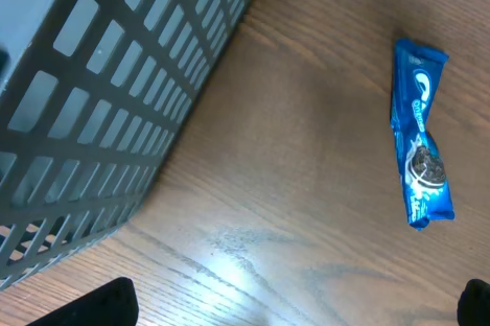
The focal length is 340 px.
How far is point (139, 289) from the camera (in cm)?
35.5
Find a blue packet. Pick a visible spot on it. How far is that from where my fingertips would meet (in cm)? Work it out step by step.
Where the fingertips would meet: pixel (292, 298), depth ≈ 9.5 cm
Blue packet: pixel (420, 61), depth ≈ 35.0 cm
Forward = object depth - fingertip depth = 35.0 - 9.5 = 25.5 cm
Right of the fingertips ≈ 13.0 cm
Down from the fingertips ≈ -15.6 cm
Straight-line distance = sqrt(forward^2 + right^2 + down^2) = sqrt(25.5^2 + 13.0^2 + (-15.6)^2) = 32.6 cm
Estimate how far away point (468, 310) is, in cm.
9.1
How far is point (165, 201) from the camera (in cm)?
36.0
